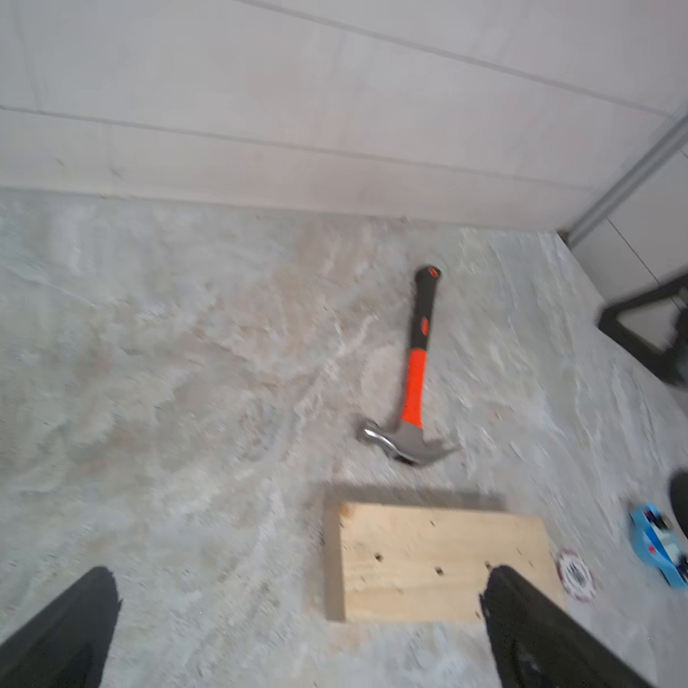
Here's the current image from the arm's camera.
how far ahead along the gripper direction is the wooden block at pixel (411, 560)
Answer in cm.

Close to 13.6 cm.

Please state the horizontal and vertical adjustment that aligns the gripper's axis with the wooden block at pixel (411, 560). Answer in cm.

Move the gripper 8.4 cm right and 17.3 cm down.

